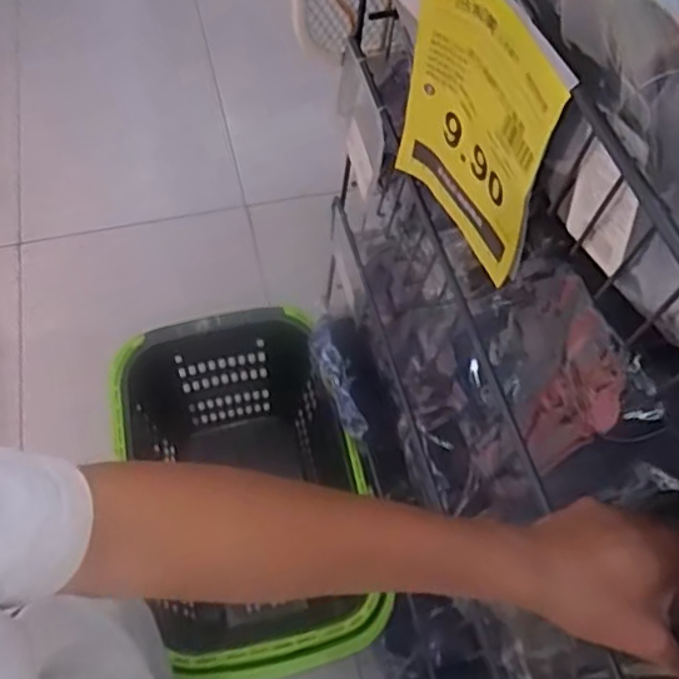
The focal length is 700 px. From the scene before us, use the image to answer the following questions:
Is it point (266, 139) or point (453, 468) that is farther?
point (266, 139)

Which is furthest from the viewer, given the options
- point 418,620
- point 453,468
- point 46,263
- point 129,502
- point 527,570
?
point 46,263

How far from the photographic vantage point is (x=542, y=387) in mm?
621

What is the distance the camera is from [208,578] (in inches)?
16.20

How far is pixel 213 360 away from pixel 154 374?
0.364 ft

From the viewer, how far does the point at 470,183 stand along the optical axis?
516mm

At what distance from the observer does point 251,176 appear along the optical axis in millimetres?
1973

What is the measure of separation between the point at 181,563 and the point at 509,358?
35.5 centimetres

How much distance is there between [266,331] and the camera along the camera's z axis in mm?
1286

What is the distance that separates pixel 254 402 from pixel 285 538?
1.07 meters

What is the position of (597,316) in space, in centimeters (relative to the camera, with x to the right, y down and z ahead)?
(19.3, -2.1, 56.6)

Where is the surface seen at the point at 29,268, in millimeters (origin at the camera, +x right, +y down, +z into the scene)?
(-813, -185, 1757)

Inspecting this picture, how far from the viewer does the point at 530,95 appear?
0.40 meters

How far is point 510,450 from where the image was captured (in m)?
0.64

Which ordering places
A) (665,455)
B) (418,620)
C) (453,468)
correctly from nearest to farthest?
(665,455) → (453,468) → (418,620)

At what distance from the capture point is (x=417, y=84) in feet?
1.66

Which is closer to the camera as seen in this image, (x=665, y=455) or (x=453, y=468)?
(x=665, y=455)

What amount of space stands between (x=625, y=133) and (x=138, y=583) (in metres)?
0.35

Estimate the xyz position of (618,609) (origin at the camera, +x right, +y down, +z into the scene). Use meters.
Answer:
(0.156, 0.149, 0.454)

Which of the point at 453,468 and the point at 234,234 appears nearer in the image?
the point at 453,468

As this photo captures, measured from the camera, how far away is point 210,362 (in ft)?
4.31

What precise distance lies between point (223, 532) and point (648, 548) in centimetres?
25.6

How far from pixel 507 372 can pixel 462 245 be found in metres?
0.14
